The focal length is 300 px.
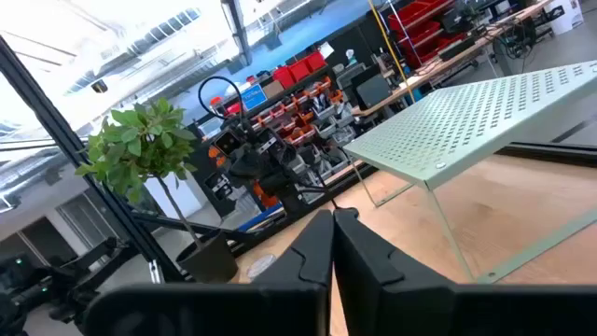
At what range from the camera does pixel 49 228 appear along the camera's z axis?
3.699 m

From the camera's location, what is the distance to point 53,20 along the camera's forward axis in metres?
2.812

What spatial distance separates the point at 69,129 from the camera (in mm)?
655

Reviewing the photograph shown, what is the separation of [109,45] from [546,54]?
192.19 inches

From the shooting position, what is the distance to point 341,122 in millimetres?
2315

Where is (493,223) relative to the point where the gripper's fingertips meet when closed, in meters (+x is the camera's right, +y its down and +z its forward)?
(0.233, 0.049, 0.266)

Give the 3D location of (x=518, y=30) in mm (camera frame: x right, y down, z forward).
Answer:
(1940, -1238, 2654)

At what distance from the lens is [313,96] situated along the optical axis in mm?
2337

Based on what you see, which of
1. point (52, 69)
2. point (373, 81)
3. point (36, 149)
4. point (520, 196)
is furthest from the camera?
point (36, 149)

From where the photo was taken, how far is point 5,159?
3.561m

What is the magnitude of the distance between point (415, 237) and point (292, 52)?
4322mm

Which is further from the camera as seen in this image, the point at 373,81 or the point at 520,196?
the point at 373,81

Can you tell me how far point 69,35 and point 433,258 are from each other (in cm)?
392.7

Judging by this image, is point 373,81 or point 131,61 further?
point 131,61

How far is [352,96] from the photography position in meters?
2.497

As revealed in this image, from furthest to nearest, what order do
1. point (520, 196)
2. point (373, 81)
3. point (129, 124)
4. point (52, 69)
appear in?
point (52, 69)
point (373, 81)
point (129, 124)
point (520, 196)

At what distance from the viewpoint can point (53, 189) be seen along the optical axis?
12.203 feet

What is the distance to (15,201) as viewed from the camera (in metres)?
3.606

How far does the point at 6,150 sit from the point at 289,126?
11.651 feet

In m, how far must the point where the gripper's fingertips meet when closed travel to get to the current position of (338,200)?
0.639

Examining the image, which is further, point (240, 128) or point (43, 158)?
point (43, 158)

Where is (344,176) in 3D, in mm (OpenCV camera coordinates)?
(121, 20, 818)

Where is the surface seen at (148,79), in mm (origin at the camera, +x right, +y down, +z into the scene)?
(-1974, -1170, 3907)

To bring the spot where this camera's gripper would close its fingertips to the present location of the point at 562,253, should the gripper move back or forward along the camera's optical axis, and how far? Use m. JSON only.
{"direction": "forward", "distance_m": 0.180}

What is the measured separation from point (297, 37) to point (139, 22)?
2.033m

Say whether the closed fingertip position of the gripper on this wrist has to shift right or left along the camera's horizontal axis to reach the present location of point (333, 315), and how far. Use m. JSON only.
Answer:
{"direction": "right", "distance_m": 0.032}

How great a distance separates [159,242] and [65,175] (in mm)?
3956
